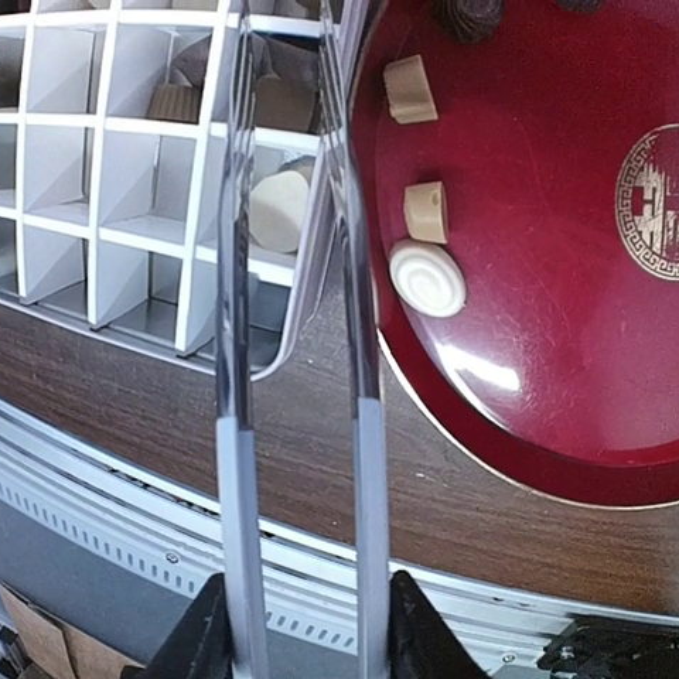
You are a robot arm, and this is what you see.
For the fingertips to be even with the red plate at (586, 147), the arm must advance 4.7 inches.
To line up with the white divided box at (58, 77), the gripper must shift left.
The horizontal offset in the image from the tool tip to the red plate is 4.6 inches to the right.
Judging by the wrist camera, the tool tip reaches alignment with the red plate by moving up.
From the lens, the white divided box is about 7.0 inches away.
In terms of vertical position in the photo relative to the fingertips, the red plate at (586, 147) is further up.
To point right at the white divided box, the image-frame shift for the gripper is up.
